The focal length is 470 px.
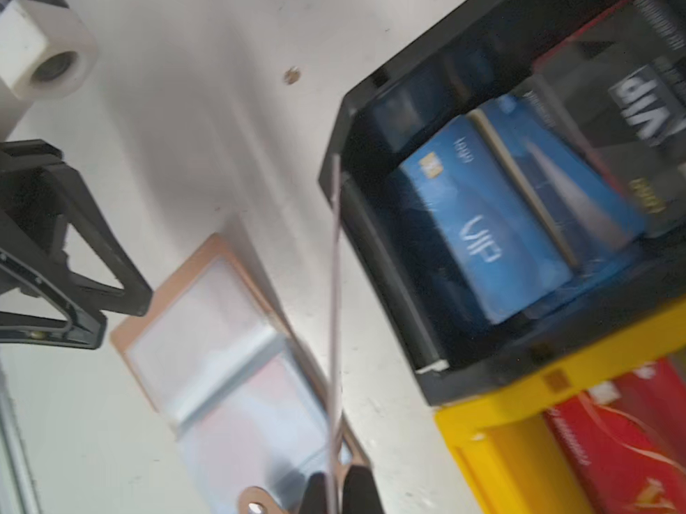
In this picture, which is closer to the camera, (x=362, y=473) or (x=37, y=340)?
(x=362, y=473)

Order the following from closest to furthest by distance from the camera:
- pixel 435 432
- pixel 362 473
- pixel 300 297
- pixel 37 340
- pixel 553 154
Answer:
pixel 362 473 < pixel 37 340 < pixel 553 154 < pixel 435 432 < pixel 300 297

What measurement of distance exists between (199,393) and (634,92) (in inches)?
10.44

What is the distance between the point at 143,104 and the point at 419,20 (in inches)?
7.81

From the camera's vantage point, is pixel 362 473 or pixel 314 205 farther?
pixel 314 205

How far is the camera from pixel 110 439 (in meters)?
0.312

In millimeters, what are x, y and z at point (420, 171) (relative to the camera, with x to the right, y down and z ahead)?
(37, -40, 233)

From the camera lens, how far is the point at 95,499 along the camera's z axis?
313 millimetres

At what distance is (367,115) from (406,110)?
20mm

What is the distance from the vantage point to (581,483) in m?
0.210

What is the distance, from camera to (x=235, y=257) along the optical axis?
289mm

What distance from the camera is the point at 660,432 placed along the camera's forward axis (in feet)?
0.663

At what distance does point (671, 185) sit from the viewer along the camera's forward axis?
0.654 feet

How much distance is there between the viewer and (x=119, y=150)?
12.86 inches

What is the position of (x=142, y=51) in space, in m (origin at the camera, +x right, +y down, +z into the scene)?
(-0.149, -0.143, 0.327)

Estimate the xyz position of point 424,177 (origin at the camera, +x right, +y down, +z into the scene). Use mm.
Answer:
(39, -37, 232)

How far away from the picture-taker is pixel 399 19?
0.267 metres

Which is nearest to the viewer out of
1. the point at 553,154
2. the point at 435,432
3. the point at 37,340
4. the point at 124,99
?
the point at 37,340

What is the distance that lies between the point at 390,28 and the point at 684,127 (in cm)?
14.8

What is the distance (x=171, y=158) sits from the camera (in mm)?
311

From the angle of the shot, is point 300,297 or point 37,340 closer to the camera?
point 37,340

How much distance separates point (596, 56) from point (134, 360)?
30.3 cm

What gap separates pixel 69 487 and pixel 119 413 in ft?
0.219
